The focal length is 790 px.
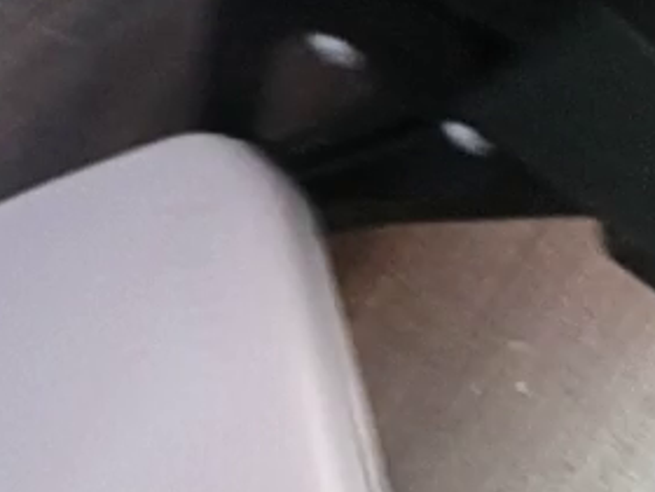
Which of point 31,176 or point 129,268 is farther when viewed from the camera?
point 31,176

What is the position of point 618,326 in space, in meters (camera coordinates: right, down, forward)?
(0.061, 0.017, 0.156)

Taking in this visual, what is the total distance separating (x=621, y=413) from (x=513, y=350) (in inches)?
1.03

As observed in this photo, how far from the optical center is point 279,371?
0.341ft

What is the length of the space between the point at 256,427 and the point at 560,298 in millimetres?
81

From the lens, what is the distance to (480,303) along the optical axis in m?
0.157

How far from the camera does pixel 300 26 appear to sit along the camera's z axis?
0.090 m

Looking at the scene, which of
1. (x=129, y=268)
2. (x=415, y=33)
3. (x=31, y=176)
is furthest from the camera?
(x=31, y=176)

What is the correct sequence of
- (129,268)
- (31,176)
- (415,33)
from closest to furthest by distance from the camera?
1. (415,33)
2. (129,268)
3. (31,176)

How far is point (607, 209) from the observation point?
77 millimetres

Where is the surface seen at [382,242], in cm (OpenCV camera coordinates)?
(1.1, -0.1, 16.0)

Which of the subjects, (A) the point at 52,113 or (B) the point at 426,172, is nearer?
(B) the point at 426,172

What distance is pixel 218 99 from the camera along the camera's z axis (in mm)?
114

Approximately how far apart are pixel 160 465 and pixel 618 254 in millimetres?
65

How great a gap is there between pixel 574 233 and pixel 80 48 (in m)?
0.118

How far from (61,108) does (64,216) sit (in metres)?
0.061

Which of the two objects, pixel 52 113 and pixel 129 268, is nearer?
pixel 129 268

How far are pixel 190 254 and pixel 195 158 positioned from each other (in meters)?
0.015

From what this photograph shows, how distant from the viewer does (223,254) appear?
0.109 metres

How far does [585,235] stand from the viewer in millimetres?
163

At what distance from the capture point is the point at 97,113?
16.7cm

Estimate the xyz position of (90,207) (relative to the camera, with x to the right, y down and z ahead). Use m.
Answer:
(-0.036, -0.006, 0.116)

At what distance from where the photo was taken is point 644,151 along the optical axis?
0.067 meters
